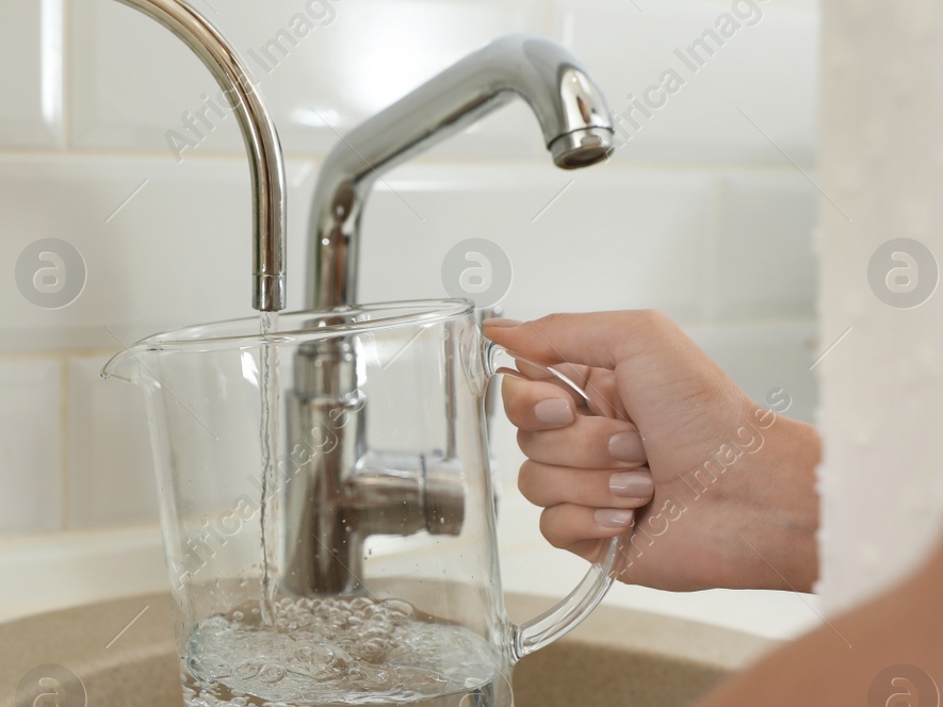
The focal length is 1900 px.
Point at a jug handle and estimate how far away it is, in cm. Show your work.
Position in the image: (610, 555)
Edges: (531, 361), (568, 629)
Apparent size = √((568 − 531)² + (629 − 361)²) = 271 px
Actual size ≈ 10.1 cm
Depth = focal length × actual size / apparent size = 1900 × 10.1 / 271 = 70.8 cm
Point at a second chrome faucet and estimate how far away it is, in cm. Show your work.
Position in the image: (329, 365)
Edges: (298, 591), (499, 38)
Apparent size = √((499 − 298)² + (591 − 38)²) = 588 px
Actual size ≈ 22.9 cm
Depth = focal length × actual size / apparent size = 1900 × 22.9 / 588 = 74.0 cm
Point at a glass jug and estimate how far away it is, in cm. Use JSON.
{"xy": [340, 582], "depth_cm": 69.3}
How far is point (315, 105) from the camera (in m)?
0.967
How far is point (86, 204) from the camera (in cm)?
91.9
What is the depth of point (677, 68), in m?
1.082
